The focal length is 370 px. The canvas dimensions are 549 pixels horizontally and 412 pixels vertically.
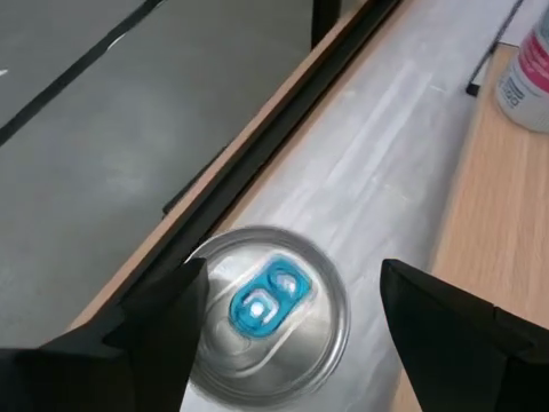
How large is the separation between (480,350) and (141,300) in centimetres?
6.5

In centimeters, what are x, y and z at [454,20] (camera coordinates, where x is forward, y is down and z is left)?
(30.1, -14.8, -14.3)

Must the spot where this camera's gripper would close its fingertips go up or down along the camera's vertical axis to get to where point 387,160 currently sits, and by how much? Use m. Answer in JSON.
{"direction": "up", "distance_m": 0.051}

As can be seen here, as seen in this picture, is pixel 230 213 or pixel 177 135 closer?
pixel 230 213

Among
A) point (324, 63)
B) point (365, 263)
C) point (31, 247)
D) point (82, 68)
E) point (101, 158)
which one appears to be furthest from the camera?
point (82, 68)

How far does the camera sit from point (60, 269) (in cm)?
102.6

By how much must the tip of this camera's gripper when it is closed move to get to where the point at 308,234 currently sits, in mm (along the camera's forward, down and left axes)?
(126, -2, -16)

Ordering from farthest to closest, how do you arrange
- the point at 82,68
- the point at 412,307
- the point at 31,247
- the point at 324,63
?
1. the point at 82,68
2. the point at 31,247
3. the point at 324,63
4. the point at 412,307

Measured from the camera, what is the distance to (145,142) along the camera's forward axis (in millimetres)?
1190

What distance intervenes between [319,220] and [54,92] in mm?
1371

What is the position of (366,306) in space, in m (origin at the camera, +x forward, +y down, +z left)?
(0.218, 0.059, -0.054)

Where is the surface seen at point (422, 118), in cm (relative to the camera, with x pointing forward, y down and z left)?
(26.7, -6.2, -10.4)

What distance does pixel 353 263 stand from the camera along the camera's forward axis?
0.23m

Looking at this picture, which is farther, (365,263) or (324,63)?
(324,63)

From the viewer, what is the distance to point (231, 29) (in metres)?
1.38

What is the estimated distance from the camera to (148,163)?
1.16 m

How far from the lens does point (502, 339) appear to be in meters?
0.06

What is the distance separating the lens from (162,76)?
1294 millimetres

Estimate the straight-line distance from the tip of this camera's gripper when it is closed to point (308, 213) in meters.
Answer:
0.13

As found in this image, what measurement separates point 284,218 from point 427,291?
0.16 meters

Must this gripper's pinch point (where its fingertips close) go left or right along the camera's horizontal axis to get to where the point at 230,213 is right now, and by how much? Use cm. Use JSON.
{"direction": "left", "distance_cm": 3.4}

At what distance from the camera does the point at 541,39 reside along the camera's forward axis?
0.624 ft

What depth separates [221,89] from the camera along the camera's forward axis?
49.88 inches

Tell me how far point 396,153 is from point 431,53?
9.6 centimetres

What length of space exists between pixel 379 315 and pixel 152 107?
1.20 meters

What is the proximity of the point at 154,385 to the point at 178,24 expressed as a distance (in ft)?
5.07
